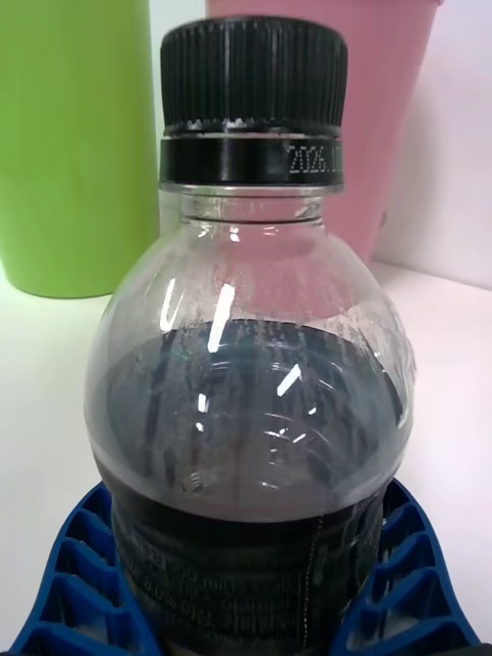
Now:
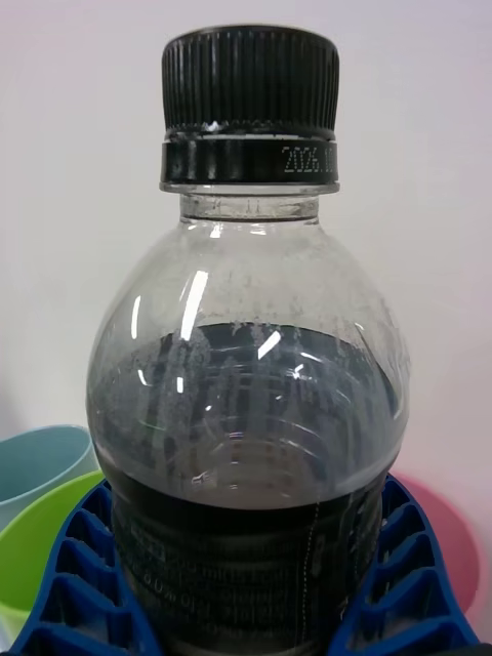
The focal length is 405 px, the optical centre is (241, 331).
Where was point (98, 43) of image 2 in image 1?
out of view
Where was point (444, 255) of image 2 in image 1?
out of view
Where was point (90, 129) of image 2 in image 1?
out of view
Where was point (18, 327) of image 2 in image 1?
out of view
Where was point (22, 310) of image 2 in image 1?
out of view
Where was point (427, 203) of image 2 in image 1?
out of view
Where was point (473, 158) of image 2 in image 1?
out of view
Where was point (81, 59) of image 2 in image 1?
out of view
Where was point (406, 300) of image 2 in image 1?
out of view
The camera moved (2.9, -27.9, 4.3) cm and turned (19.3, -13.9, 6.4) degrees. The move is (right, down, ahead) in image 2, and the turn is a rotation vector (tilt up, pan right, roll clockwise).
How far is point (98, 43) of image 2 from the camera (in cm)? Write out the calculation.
Same point in image 1: out of view, so can't triangulate
Depth: about 43.0 cm
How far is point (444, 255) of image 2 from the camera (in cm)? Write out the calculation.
Same point in image 1: out of view, so can't triangulate
Depth: about 28.8 cm
